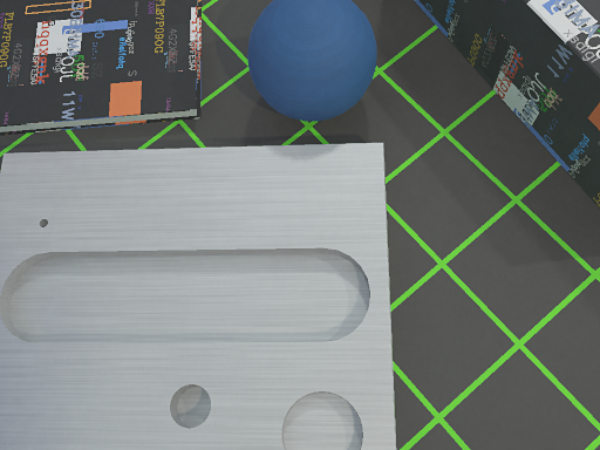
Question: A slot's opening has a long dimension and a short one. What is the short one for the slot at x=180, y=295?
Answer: 4 cm

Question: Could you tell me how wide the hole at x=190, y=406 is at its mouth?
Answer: 2 cm

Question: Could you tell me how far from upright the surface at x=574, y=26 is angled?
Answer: 90°

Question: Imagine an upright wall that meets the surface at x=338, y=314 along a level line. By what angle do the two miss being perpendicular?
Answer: 0°

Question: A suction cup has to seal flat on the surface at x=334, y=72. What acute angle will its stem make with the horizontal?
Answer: 39°

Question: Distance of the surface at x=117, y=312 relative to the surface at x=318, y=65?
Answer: 15 cm

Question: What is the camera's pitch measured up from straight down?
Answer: 19°

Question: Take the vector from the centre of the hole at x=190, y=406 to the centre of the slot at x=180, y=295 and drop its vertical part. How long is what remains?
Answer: 5 cm

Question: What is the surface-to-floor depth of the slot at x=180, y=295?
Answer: 1 cm

